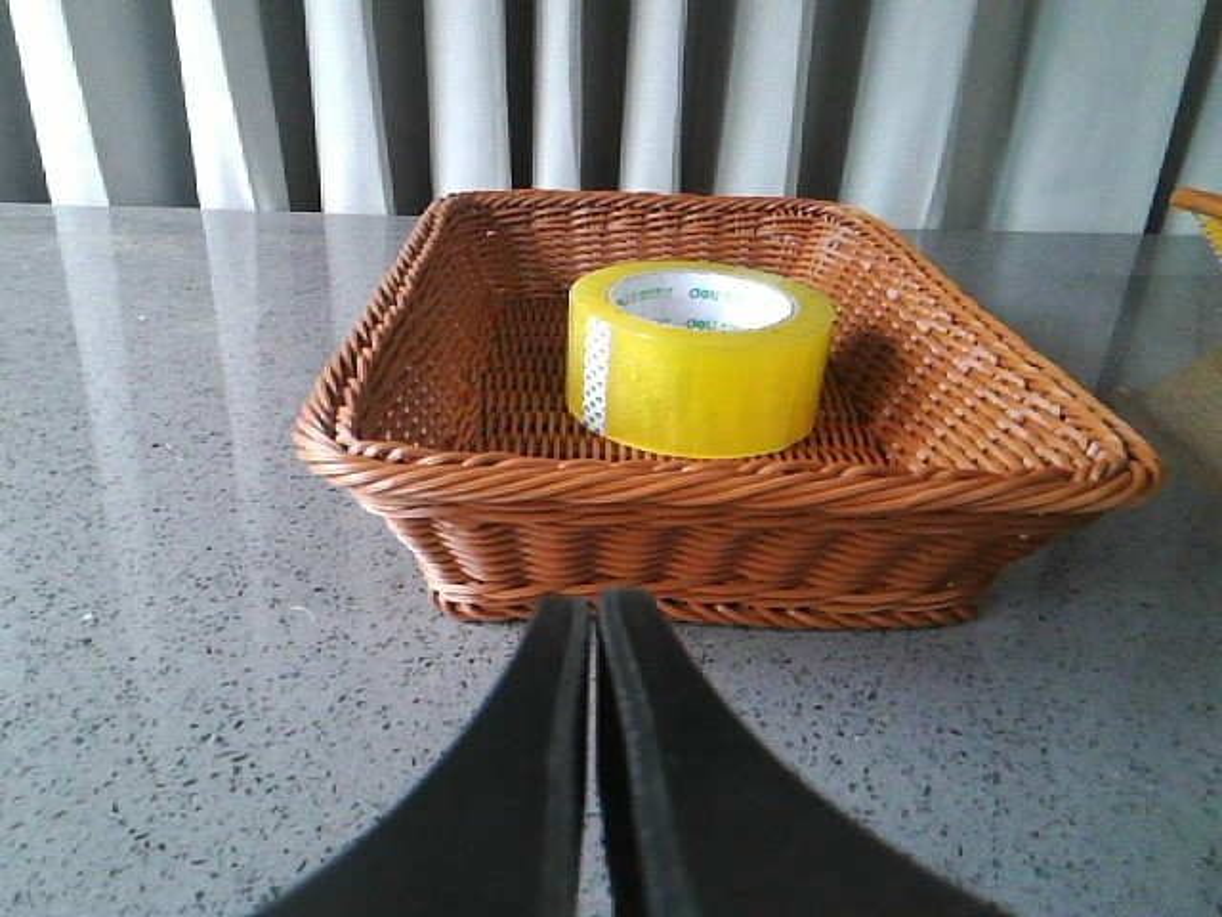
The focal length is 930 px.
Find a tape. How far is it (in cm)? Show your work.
Position in the image: (697, 358)
Edge pixels: (570, 338), (822, 380)
Span in pixels = sqrt((822 - 570)^2 + (380 - 338)^2) = 255 px
Actual span ≈ 10.4 cm
Depth = focal length * actual span / span in pixels = 930 * 10.4 / 255 = 37.9 cm
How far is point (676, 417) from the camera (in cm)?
36.1
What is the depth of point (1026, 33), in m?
0.724
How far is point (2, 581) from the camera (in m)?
0.302
